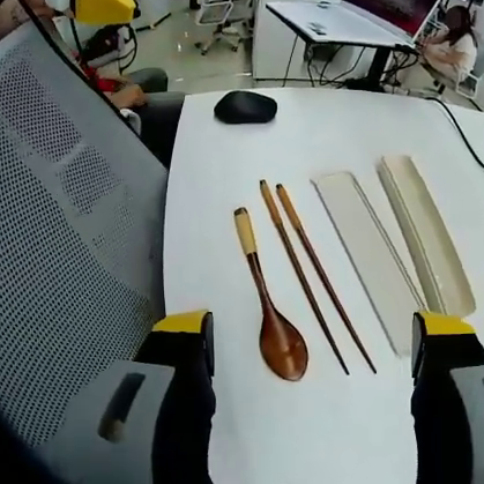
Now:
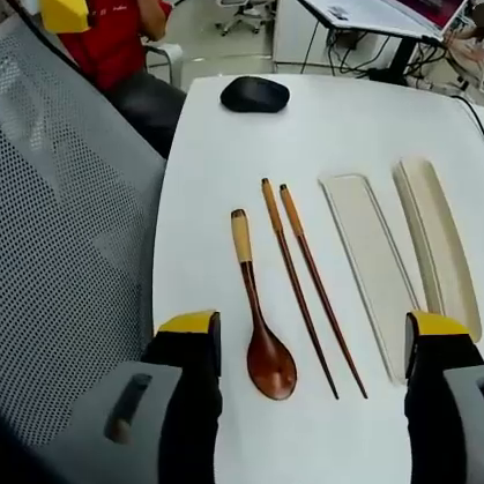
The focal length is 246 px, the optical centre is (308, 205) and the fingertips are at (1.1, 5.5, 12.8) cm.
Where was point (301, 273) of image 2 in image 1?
[303, 261]
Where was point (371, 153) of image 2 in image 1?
[355, 153]
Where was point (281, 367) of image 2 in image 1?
[292, 350]
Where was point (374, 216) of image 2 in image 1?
[363, 207]
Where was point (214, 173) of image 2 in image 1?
[214, 178]
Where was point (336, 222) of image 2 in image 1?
[330, 215]
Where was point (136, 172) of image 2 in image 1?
[141, 180]
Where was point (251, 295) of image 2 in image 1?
[258, 282]
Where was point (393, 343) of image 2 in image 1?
[394, 319]
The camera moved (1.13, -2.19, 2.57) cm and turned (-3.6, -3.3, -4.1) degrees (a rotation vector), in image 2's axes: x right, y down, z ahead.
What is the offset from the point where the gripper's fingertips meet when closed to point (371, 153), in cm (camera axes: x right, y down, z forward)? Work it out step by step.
In image 1: (355, 153)
Lens distortion: too large to triangulate
Depth by eye ≈ 31.1 cm
Right of the camera ≈ 8.2 cm
Down from the camera ≈ -6.9 cm
From the fingertips = (right, down, depth) − fingertips = (8.2, -6.9, 31.1) − (1.1, 5.5, 12.8) = (7.1, -12.4, 18.3) cm
Would the fingertips close on that exact spot? no
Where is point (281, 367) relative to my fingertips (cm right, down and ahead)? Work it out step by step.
In image 1: (292, 350)
Lens distortion: too large to triangulate
Depth by eye ≈ 16.7 cm
Right of the camera ≈ -2.3 cm
Down from the camera ≈ 13.3 cm
From the fingertips = (right, down, depth) − fingertips = (-2.3, 13.3, 16.7) − (1.1, 5.5, 12.8) = (-3.4, 7.8, 3.9) cm
Would the fingertips close on that exact spot? no
